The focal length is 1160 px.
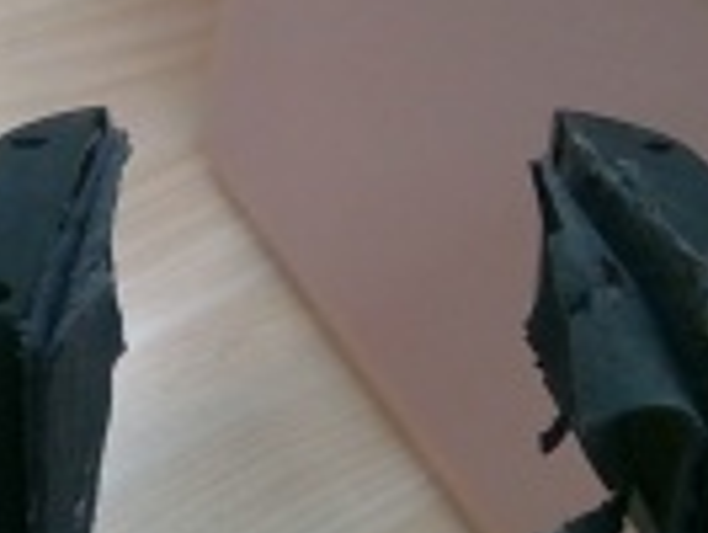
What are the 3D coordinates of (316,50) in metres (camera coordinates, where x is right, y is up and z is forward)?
(-0.007, 0.038, 0.201)

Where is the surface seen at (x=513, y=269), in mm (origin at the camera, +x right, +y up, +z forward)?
(24, 0, 181)

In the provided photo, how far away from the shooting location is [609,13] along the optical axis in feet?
0.470

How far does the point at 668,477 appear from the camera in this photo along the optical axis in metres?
0.084

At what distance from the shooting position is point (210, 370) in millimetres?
225

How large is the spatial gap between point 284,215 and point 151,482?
0.058 m

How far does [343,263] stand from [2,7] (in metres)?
0.114

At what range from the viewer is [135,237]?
239 mm

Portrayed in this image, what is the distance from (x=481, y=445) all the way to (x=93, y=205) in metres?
0.127

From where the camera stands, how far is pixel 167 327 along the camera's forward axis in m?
0.228

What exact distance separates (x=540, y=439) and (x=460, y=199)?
3.9cm

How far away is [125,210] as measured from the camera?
24.2 centimetres

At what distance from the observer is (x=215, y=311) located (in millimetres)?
233

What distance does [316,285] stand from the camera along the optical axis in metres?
0.231

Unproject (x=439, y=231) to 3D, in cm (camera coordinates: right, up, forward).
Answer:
(1.3, 0.6, 19.2)

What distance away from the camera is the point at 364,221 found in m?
0.209

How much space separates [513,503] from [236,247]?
0.077 metres

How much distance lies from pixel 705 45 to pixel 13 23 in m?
0.183
